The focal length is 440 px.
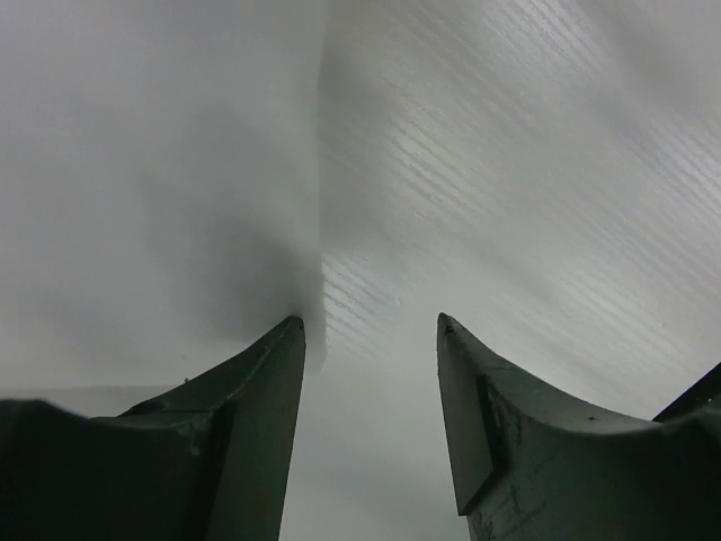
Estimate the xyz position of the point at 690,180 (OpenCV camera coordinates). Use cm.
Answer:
(12.8, -3.6, 17.1)

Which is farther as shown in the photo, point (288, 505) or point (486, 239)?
point (288, 505)

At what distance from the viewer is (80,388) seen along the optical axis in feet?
0.586

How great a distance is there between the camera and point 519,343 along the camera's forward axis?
0.646ft

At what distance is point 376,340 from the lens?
0.610 feet

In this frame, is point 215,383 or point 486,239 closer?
point 215,383

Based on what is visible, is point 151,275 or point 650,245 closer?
point 151,275

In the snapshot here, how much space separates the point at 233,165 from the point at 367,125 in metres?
0.046

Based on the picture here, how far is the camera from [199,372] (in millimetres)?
182

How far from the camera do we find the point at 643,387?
0.220 meters

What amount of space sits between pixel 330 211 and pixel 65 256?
0.094m

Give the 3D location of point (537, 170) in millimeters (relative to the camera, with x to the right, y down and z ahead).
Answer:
(63, -37, 161)

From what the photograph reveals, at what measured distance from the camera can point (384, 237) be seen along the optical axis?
16.4 centimetres

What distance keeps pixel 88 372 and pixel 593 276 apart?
0.696 feet

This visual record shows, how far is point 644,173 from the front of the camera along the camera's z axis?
167mm

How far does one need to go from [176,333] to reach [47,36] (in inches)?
4.10

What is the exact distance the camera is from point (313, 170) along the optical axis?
150 mm

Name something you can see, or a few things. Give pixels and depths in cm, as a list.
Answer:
- white t-shirt (169, 192): 14.7 cm
